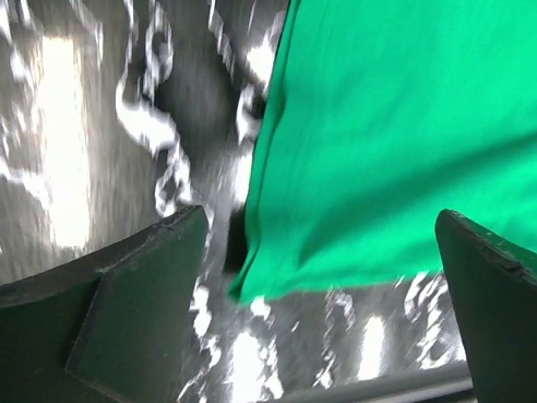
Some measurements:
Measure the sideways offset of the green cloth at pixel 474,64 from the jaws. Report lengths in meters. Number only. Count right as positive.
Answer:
0.087
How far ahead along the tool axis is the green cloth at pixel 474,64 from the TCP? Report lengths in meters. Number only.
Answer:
0.125
